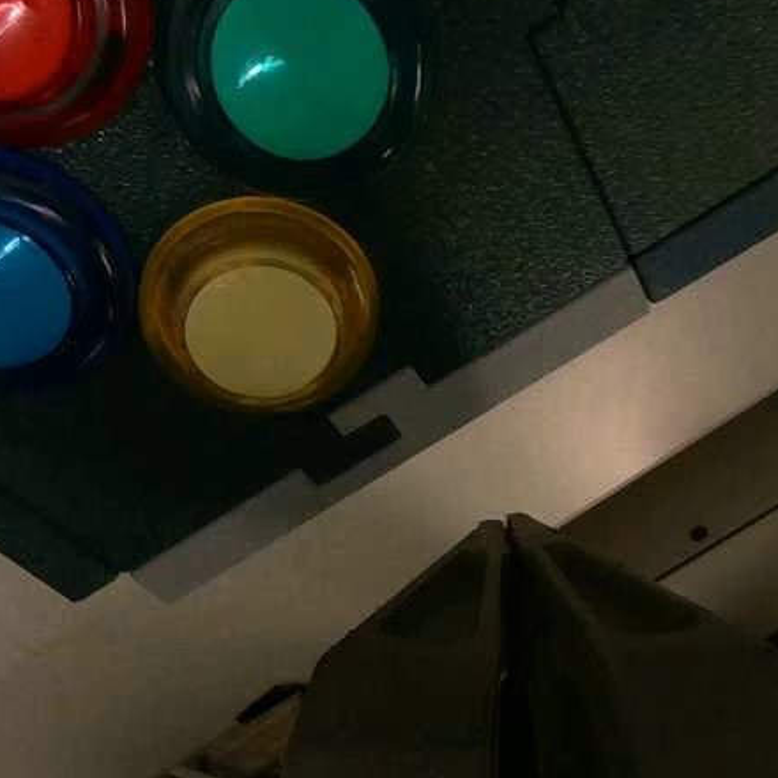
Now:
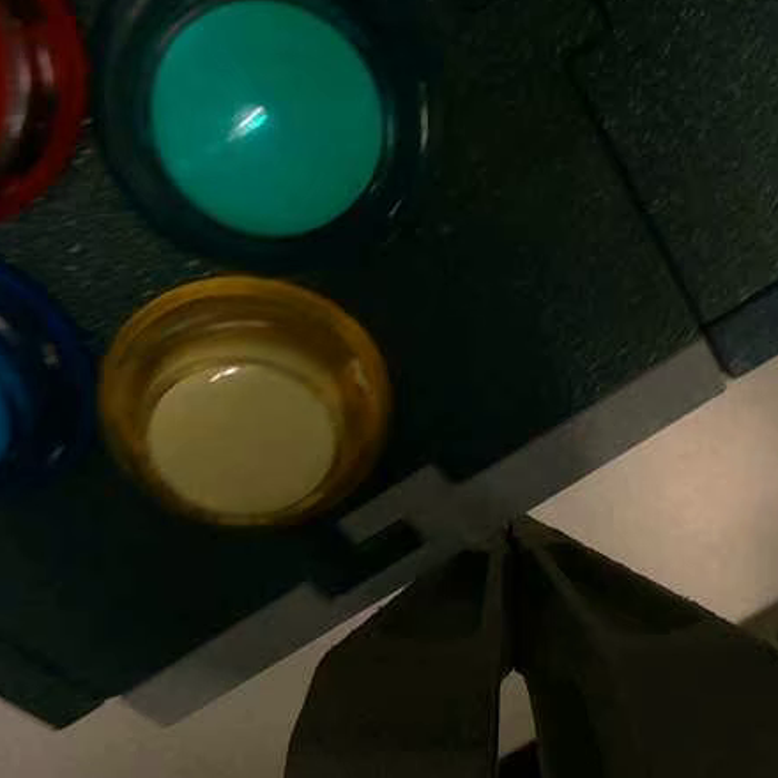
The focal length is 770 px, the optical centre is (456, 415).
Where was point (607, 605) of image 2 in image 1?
on the gripper
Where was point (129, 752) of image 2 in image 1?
[18, 619]
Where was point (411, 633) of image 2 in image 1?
on the gripper
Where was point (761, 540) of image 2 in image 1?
[654, 389]
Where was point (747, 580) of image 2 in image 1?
[642, 434]
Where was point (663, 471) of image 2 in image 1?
hidden
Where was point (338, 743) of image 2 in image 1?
on the gripper
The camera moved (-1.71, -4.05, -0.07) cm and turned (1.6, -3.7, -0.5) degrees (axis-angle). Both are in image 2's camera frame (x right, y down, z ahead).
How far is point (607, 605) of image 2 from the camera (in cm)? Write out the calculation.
In image 1: it moves with the camera, so can't triangulate
Estimated depth ~ 9.7 cm
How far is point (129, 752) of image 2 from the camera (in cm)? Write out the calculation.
In image 1: (18, 619)
Lens distortion: small
Corrected for the turn = (18, 619) rotated by (-1.6, 3.7, 0.5) degrees = (77, 631)
Parallax in y = 631 - 752 = -121 px
Pixels from centre = 631 - 415 = 216 px
Depth = (focal length * move down - pixels from centre * move ahead) / parallax = (770 * (-4.05) - 216 * (-0.07)) / (-121) = (-3118.5 - (-15.12)) / (-121) = -3103.38 / (-121) = 25.6 cm
